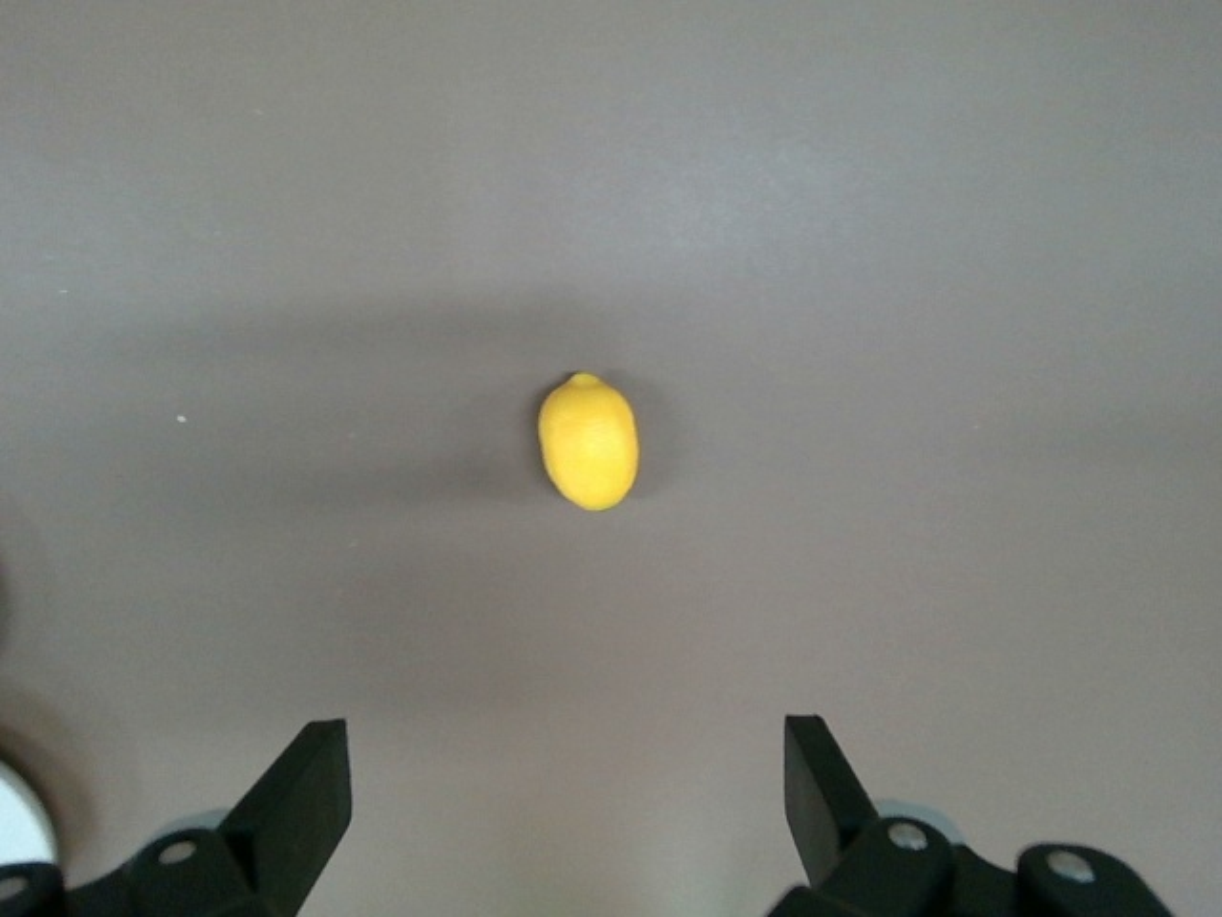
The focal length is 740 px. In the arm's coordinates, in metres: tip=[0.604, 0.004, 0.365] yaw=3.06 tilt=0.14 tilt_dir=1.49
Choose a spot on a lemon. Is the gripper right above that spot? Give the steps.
Lemon: pixel (587, 425)
Where the gripper would land: (592, 433)
Error right in the image ≈ -0.003 m
Error up in the image ≈ 0.005 m
Image right, in the arm's axes = (cos(yaw), sin(yaw)) = (cos(3.06), sin(3.06)) = (-0.997, 0.082)
Image up, in the arm's axes = (-sin(yaw), cos(yaw)) = (-0.082, -0.997)
Move = error right × image right + error up × image up = -0.003 × (-0.997, 0.082) + 0.005 × (-0.082, -0.997) = (0.003, -0.005) m
Goal = tip + move = (0.604, 0.004) + (0.003, -0.005) = (0.607, -0.001) m
Length of the move = √(0.003² + (-0.005)²) = 0.006 m
Lined up (within 0.02 m)? 0.006 < 0.02, so yes
